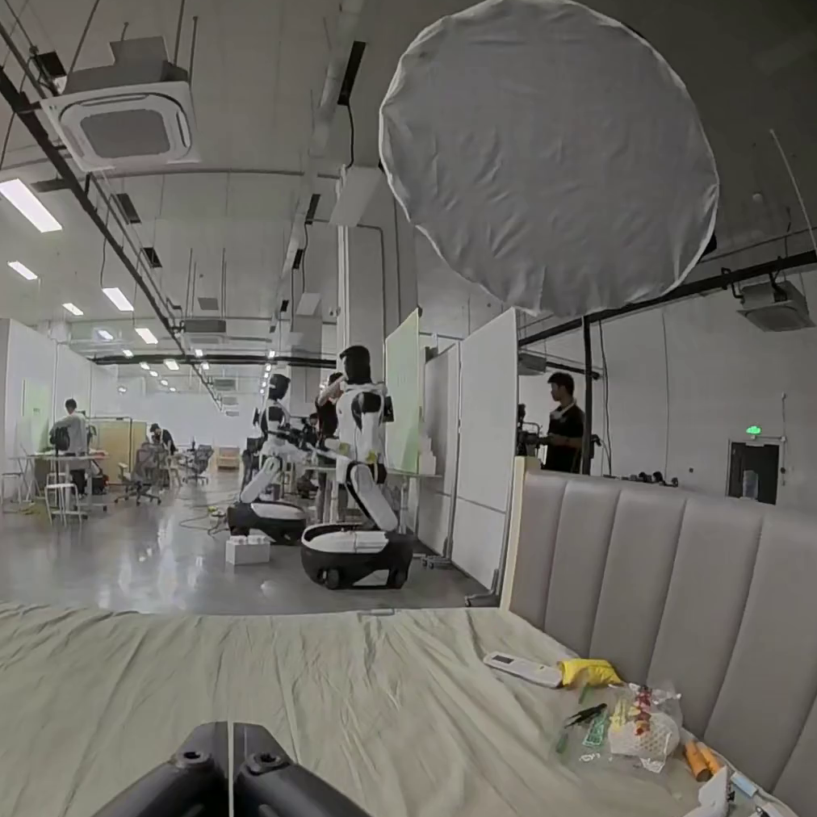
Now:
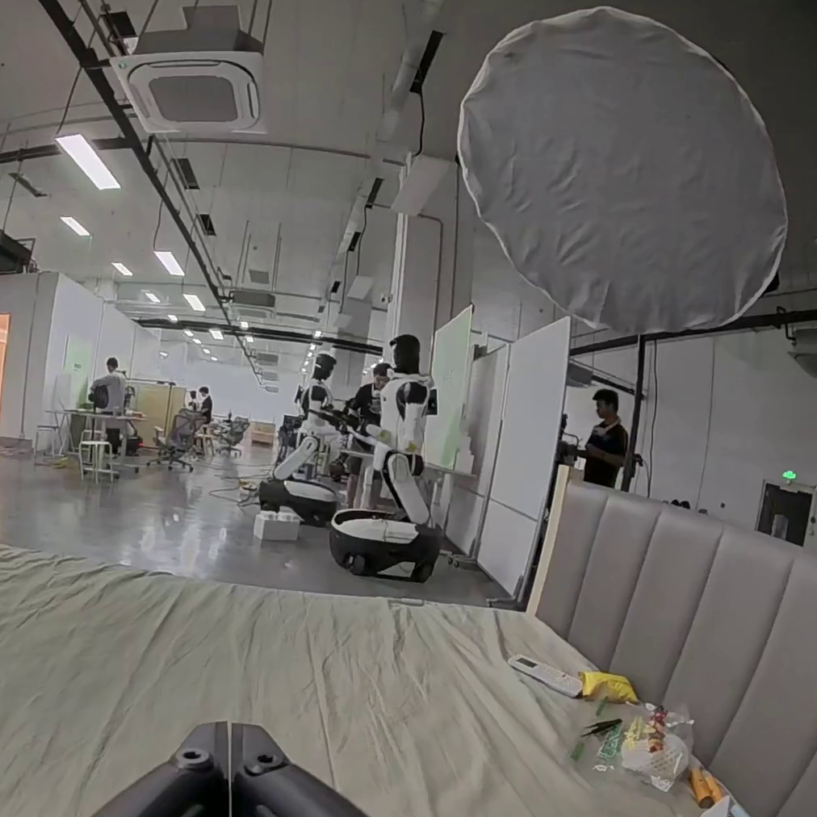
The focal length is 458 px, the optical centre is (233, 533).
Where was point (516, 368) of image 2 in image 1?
[469, 365]
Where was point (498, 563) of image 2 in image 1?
[472, 559]
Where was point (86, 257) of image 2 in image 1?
[36, 301]
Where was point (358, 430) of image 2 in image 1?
[317, 446]
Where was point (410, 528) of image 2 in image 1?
[380, 536]
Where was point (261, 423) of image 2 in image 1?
[225, 448]
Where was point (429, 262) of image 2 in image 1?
[373, 271]
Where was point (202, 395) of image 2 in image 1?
[157, 428]
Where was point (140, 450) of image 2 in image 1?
[107, 488]
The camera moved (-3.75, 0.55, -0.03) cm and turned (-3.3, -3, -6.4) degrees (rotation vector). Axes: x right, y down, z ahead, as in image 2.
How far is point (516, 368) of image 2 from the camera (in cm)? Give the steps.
In image 1: (469, 365)
Lens distortion: too large to triangulate
Estimated depth ≈ 274.5 cm
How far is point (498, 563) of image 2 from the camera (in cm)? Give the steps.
In image 1: (472, 559)
Lens distortion: too large to triangulate
Estimated depth ≈ 280.5 cm
